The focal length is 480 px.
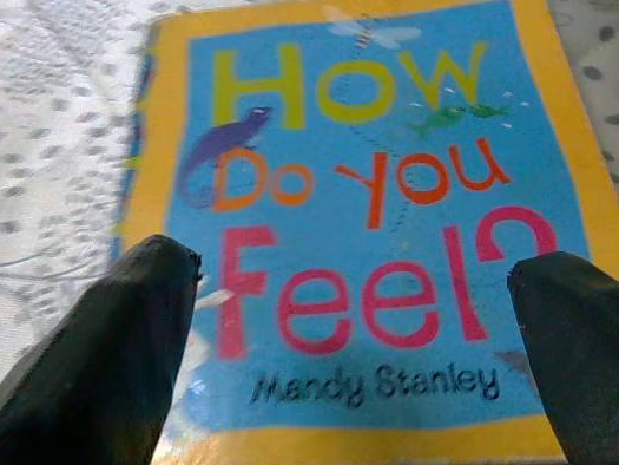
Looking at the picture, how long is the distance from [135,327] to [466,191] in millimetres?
124

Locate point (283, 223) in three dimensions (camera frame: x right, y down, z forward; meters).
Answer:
(-0.009, -0.003, 0.163)

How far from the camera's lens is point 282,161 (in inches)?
6.92

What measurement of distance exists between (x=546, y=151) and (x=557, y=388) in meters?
0.11

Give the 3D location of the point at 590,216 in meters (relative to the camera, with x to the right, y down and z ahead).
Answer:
(0.089, -0.005, 0.153)

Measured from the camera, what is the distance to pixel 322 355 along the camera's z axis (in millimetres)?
140

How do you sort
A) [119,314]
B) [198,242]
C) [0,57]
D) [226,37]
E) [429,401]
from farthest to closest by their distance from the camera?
[0,57] → [226,37] → [198,242] → [429,401] → [119,314]

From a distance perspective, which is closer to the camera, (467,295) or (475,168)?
(467,295)

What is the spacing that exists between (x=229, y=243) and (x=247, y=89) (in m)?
0.07

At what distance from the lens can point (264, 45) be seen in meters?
0.20

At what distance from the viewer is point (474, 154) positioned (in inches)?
6.60

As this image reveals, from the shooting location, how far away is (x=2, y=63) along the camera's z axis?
0.24 meters

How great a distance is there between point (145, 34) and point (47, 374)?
21.1 cm

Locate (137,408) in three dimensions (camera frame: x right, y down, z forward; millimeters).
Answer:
(-25, 26, 71)

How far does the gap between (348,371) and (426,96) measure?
106mm

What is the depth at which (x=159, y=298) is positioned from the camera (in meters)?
0.08

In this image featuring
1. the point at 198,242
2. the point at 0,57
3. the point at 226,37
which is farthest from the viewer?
the point at 0,57

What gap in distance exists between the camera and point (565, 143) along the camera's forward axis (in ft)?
0.55

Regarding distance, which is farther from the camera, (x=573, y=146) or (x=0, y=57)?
(x=0, y=57)

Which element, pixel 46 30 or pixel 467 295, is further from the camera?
pixel 46 30

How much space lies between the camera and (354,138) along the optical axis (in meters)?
0.18

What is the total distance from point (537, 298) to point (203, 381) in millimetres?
95

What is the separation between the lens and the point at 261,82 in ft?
0.64
